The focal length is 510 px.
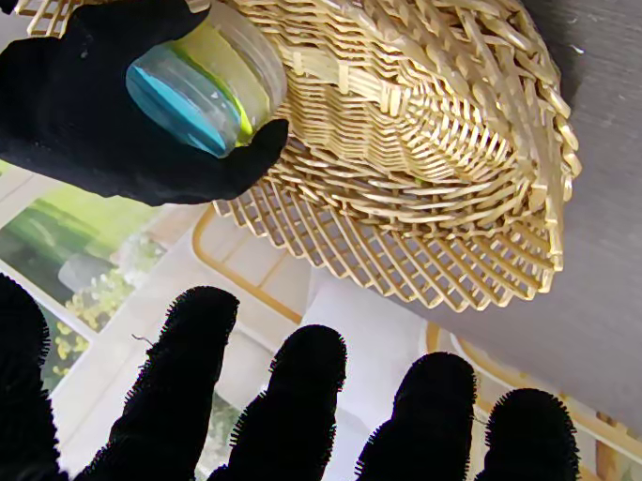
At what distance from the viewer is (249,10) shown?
0.874ft

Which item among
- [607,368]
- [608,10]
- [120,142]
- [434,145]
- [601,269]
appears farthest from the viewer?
[607,368]

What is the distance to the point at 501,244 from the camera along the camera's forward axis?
273 millimetres

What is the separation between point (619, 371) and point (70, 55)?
0.426 m

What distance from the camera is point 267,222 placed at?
14.25 inches

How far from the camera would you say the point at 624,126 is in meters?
0.238

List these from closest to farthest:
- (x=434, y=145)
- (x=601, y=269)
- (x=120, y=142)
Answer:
(x=120, y=142)
(x=434, y=145)
(x=601, y=269)

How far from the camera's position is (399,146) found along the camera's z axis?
0.305 m

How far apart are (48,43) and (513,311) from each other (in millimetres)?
377

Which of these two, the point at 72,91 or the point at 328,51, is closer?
the point at 72,91

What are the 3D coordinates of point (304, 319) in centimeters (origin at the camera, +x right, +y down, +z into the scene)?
(-2.0, 8.4, 55.6)

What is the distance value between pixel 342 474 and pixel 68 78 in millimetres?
425

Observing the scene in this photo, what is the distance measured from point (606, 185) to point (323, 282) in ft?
1.134

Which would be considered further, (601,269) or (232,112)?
(601,269)

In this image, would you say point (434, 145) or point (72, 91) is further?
point (434, 145)

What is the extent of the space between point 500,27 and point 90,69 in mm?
165

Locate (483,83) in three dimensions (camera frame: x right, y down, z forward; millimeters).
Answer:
(47, -46, 163)

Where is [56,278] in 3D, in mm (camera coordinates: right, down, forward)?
(-315, 47, 568)

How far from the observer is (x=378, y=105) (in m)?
0.281

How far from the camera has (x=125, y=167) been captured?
0.805ft

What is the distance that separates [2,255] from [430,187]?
20.82 inches

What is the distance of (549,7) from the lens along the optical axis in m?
0.208

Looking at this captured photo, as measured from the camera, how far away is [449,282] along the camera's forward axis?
0.980 ft
